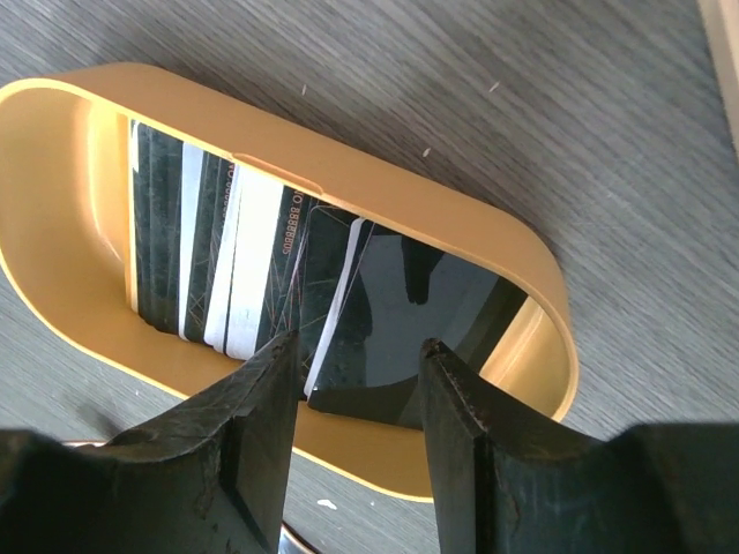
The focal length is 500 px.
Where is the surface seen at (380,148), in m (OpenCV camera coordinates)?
(0.003, -0.041, 0.159)

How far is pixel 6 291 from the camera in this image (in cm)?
25.0

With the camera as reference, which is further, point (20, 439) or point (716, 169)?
point (716, 169)

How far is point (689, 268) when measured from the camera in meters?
0.15

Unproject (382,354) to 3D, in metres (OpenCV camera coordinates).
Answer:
(0.005, 0.027, 0.171)

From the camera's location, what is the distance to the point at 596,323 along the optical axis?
0.550 feet

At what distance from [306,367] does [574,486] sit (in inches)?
5.63

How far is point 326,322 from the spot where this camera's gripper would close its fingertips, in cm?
2.3

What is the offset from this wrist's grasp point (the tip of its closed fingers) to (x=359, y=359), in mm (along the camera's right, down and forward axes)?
(0, 9, 25)

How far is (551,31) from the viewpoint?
13.0 cm

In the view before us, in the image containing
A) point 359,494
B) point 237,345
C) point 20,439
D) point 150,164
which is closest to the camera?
point 20,439

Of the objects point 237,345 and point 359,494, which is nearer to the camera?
point 237,345

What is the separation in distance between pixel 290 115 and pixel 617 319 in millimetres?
126

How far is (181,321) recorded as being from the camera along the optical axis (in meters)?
0.19

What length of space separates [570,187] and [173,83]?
0.12 metres

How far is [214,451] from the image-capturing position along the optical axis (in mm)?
66

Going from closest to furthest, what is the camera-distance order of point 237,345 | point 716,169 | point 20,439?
1. point 20,439
2. point 716,169
3. point 237,345

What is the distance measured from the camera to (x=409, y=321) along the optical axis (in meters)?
0.16

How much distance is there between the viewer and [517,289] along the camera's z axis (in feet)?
0.50

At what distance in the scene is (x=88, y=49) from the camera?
0.557 feet

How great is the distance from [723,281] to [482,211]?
77 mm

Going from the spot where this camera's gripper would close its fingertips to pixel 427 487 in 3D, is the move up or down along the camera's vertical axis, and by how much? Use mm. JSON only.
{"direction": "down", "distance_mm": 54}

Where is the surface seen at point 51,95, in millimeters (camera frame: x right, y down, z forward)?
(-95, -54, 148)

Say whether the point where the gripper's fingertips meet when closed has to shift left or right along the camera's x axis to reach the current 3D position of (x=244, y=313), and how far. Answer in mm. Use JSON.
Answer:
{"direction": "left", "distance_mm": 42}

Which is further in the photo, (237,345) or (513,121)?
(237,345)

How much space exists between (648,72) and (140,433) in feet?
0.47

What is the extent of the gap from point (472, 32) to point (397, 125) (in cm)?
3.3
